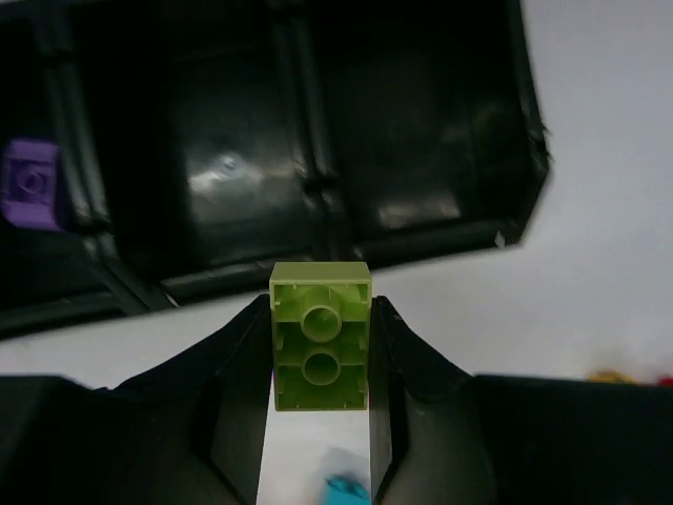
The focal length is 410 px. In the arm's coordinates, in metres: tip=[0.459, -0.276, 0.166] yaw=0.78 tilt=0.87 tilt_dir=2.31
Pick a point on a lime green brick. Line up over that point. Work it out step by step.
Lime green brick: at (321, 337)
Where the gripper would land: (317, 305)
Offset right in the picture: about 0.001 m
Offset up in the picture: about -0.007 m
Picture right, in the arm's axes = (cos(yaw), sin(yaw)) = (cos(0.78), sin(0.78)) = (0.711, 0.703)
Picture up, in the arm's axes = (-sin(yaw), cos(yaw)) = (-0.703, 0.711)
Move = offset right * picture right + offset up * picture up = 0.001 * (0.711, 0.703) + (-0.007) * (-0.703, 0.711) = (0.006, -0.004) m
Target = tip + move = (0.459, -0.276) + (0.006, -0.004) = (0.465, -0.280) m
Length of the move = sqrt(0.006^2 + (-0.004)^2) = 0.007 m
Lined up already (within 0.02 m)? 0.007 < 0.02, so yes
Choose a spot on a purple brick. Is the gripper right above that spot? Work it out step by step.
Purple brick: at (29, 184)
Where the gripper would land: (317, 305)
Offset right in the picture: about -0.186 m
Offset up in the picture: about 0.063 m
Picture right, in the arm's axes = (cos(yaw), sin(yaw)) = (cos(0.78), sin(0.78)) = (0.711, 0.703)
Picture up, in the arm's axes = (-sin(yaw), cos(yaw)) = (-0.703, 0.711)
Move = offset right * picture right + offset up * picture up = -0.186 * (0.711, 0.703) + 0.063 * (-0.703, 0.711) = (-0.177, -0.086) m
Target = tip + move = (0.459, -0.276) + (-0.177, -0.086) = (0.282, -0.362) m
Length of the move = sqrt((-0.177)^2 + (-0.086)^2) = 0.197 m
Lined up (within 0.02 m)? 0.197 >= 0.02, so no
